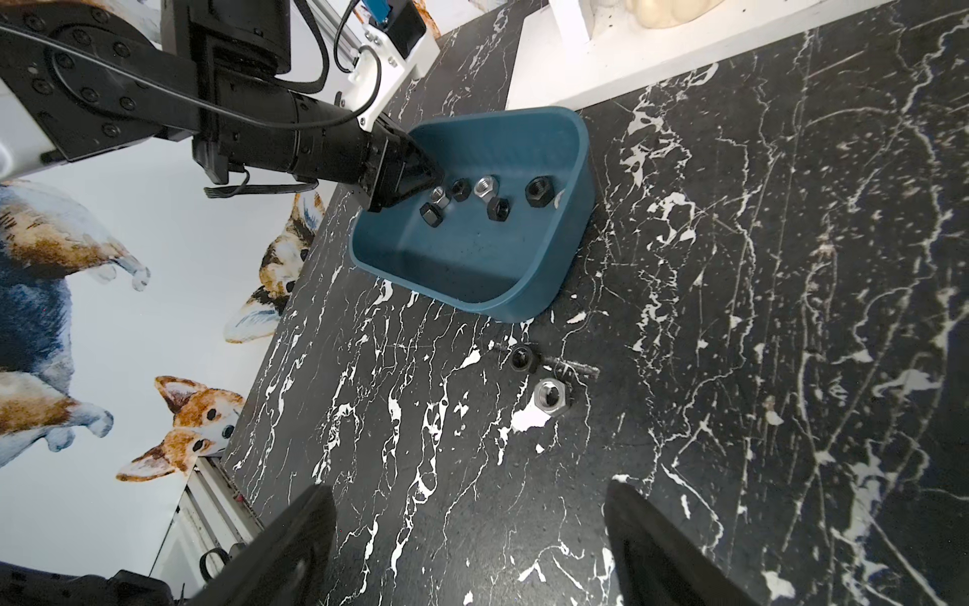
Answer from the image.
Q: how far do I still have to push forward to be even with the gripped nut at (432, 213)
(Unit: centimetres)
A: 32.6 cm ahead.
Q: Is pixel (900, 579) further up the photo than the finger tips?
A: No.
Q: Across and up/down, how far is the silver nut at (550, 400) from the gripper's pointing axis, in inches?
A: The in-plane displacement from the gripper axis to the silver nut at (550, 400) amounts to 2.3 in to the right and 3.3 in down.
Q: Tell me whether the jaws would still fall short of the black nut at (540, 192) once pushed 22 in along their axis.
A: No
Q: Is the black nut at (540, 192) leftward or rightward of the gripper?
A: The black nut at (540, 192)? right.
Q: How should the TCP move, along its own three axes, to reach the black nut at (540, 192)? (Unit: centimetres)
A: In the end effector's frame, the offset from the fingertips to the black nut at (540, 192) is 6.3 cm to the right, 3.5 cm up and 27.0 cm forward.
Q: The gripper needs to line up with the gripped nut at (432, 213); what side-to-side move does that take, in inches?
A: Probably 1.9 in to the left.
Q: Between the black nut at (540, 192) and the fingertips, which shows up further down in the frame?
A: In the frame, the fingertips appear further down.
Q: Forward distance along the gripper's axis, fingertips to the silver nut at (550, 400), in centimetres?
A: 13.7 cm or so.
